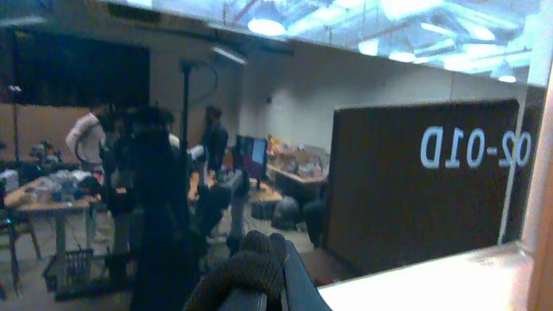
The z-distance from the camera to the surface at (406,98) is 55.1 centimeters.
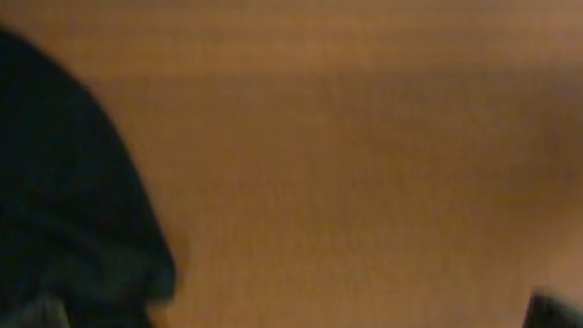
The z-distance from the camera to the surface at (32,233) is 34.8 centimeters.
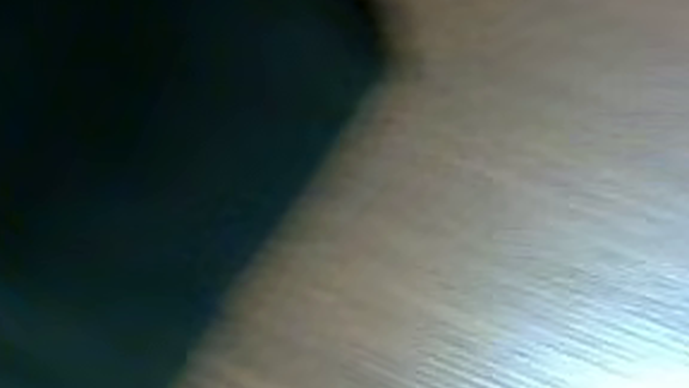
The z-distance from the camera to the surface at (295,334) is 17.9 centimeters.
